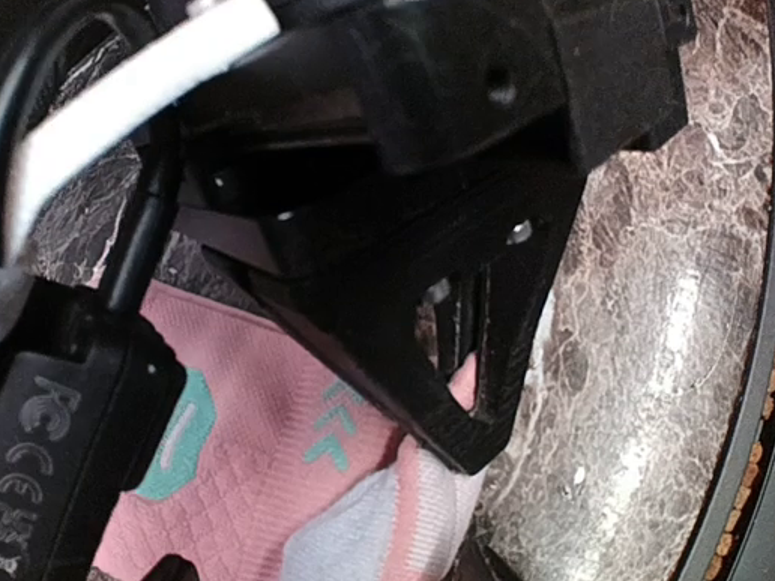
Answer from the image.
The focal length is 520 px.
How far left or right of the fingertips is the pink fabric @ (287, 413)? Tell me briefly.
Roughly 1.0 cm left for the pink fabric @ (287, 413).
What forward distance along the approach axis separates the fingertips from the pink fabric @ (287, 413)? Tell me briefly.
Close to 5.7 cm.
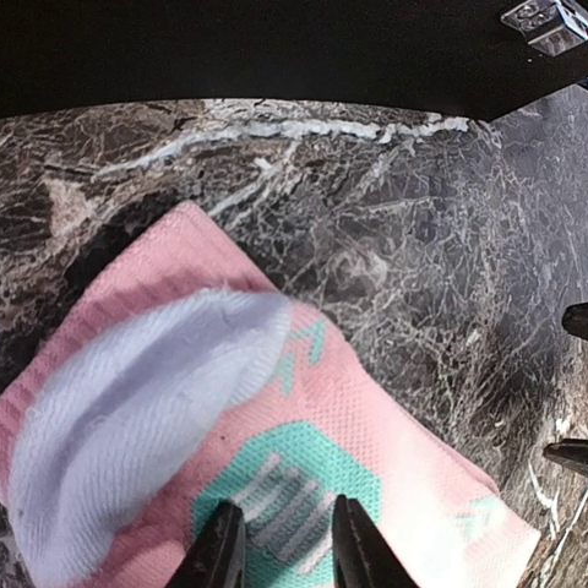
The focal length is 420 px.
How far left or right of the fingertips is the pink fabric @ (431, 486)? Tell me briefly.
Roughly 4.3 cm right for the pink fabric.
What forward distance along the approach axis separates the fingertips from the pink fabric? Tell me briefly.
Close to 1.7 cm.
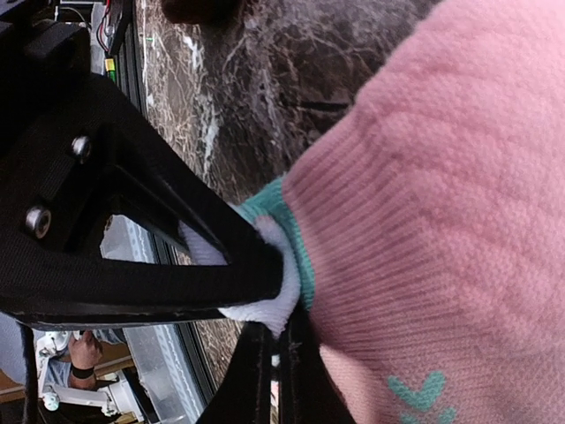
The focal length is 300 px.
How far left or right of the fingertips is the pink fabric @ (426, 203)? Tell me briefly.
Roughly 2.8 cm right for the pink fabric.
